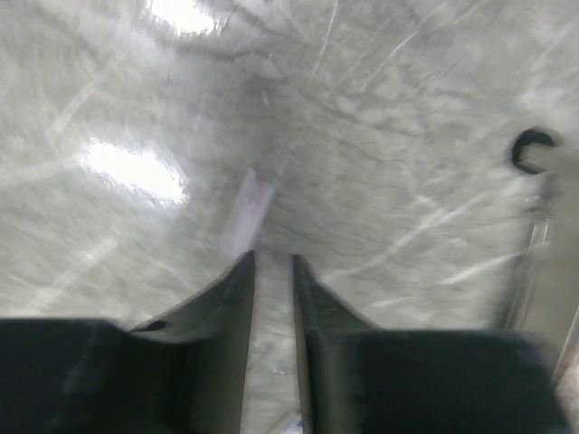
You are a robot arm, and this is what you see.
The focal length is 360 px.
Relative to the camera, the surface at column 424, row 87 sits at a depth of 16 centimetres.
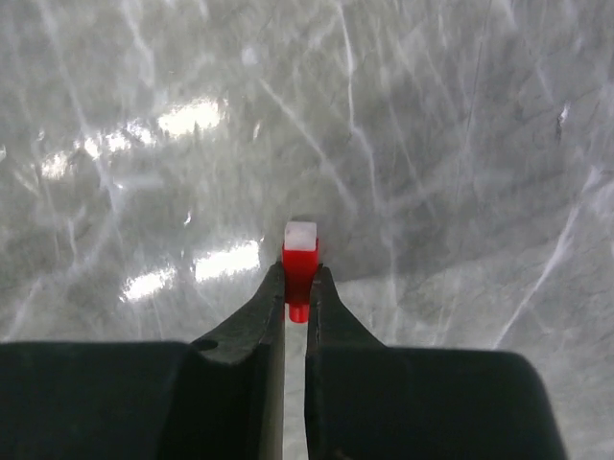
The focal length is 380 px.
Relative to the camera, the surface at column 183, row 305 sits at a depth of 16 centimetres.
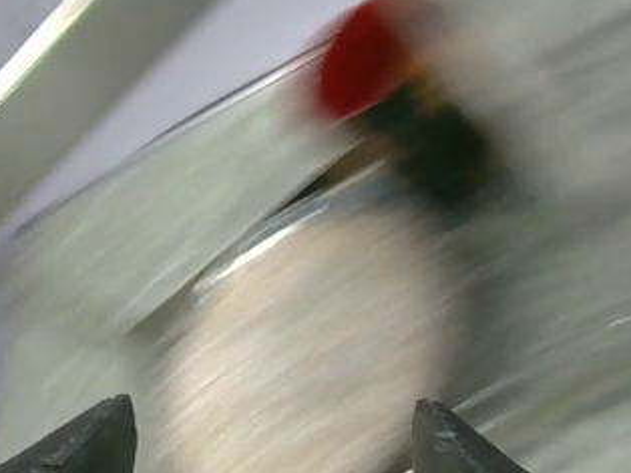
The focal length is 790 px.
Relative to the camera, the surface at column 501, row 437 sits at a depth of 48 centimetres.
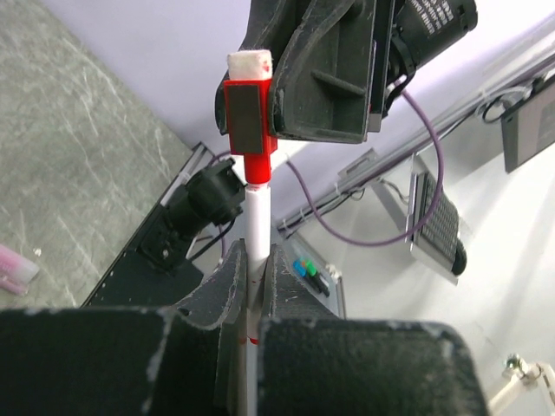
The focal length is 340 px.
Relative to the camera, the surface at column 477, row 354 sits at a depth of 129 centimetres.
